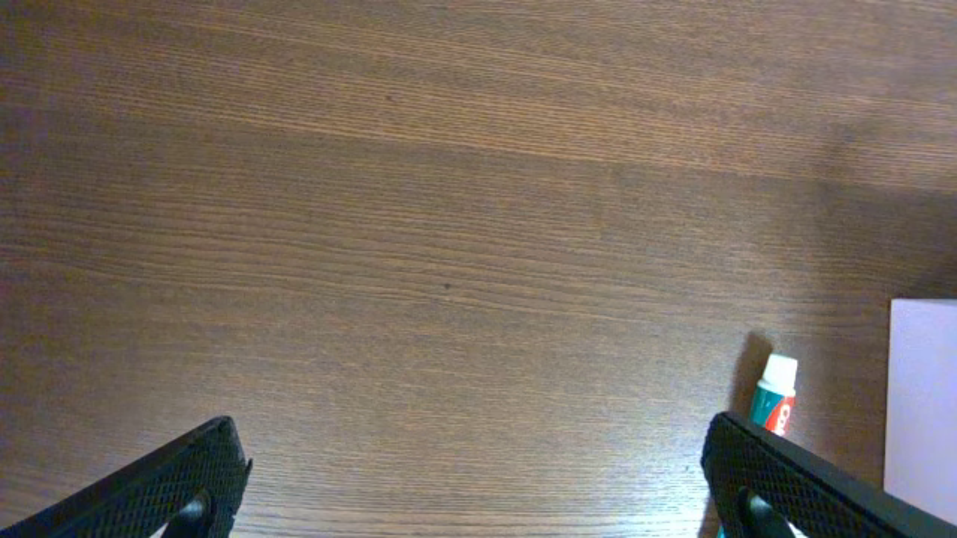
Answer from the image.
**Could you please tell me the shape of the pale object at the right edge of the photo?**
The part in view looks like a flat rectangle with straight edges.

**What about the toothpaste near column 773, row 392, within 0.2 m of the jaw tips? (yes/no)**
no

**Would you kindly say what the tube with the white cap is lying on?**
The tube is lying on the brown wood-grain surface.

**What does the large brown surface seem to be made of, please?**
Wood, or a wood-look material

